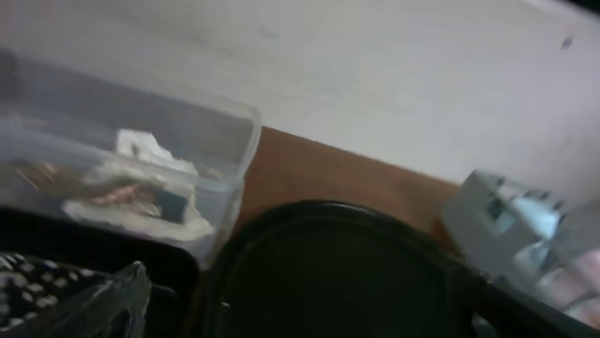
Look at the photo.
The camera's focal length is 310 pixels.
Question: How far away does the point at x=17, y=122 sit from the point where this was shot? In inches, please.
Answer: 14.8 in

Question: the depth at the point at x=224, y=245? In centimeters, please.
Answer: 29.9 cm

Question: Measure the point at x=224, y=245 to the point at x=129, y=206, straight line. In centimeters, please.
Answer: 9.9 cm

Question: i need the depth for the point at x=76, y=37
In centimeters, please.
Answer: 52.6 cm

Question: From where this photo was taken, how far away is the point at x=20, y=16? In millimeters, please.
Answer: 507 mm

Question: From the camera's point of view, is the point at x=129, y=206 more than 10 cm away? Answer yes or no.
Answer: yes

